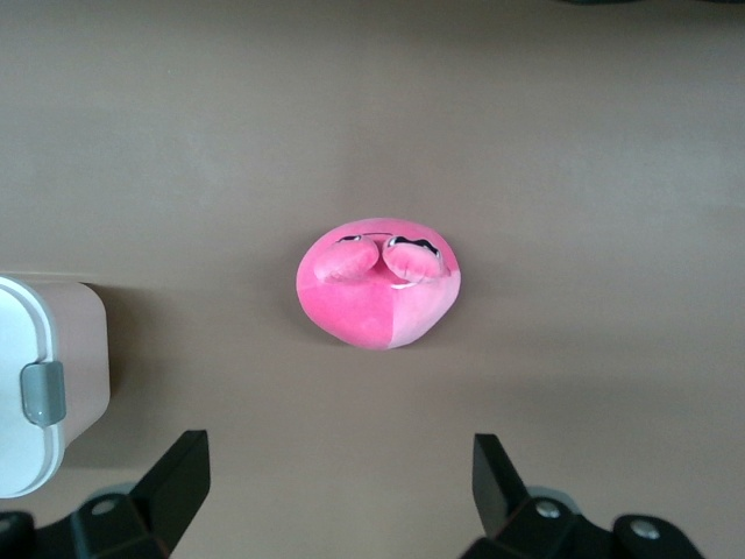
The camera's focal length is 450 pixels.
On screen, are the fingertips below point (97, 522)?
No.
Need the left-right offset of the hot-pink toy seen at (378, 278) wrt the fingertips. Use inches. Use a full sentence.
The sideways correction needed to align the end effector with the hot-pink toy seen at (378, 278) is 0.7 inches to the right.
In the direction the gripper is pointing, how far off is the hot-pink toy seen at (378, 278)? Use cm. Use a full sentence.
In the gripper's forward direction, the gap from the tips to the hot-pink toy seen at (378, 278) measures 26.8 centimetres.
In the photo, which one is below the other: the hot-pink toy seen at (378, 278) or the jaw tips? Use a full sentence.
In the photo, the jaw tips are below the hot-pink toy seen at (378, 278).
